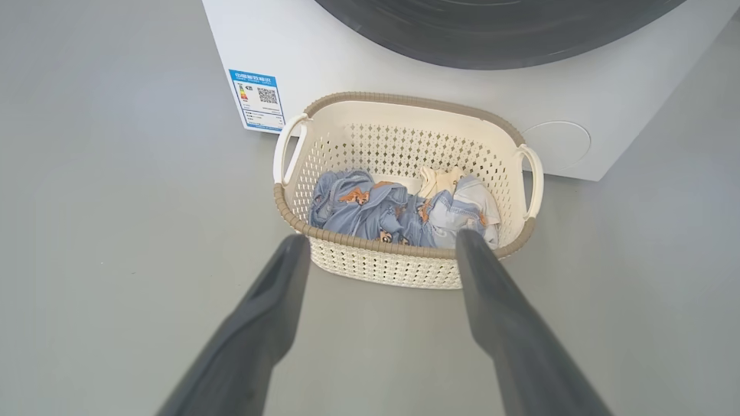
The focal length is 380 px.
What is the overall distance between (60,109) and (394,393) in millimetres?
703

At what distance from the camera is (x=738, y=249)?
0.520 m

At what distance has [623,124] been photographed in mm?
461

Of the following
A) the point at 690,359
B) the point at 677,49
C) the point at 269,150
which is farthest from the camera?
the point at 269,150

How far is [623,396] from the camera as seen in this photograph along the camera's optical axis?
417mm

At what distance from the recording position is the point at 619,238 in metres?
0.528

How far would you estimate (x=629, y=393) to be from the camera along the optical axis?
0.419 m

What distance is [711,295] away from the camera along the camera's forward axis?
1.578 ft

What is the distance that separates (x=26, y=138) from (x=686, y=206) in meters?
1.060

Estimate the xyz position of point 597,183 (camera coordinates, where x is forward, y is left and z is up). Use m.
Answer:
(0.584, -0.367, 0.038)

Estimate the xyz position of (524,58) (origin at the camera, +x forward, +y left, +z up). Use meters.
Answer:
(0.364, -0.158, 0.152)

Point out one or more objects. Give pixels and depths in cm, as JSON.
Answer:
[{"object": "washing machine door", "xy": [516, 23], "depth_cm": 33.8}]

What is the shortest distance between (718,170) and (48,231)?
1.053m

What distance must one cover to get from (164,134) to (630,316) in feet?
2.386

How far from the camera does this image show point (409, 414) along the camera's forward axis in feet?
1.350

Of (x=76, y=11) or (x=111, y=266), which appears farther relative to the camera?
(x=76, y=11)

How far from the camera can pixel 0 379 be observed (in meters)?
0.425

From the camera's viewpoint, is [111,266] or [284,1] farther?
[111,266]
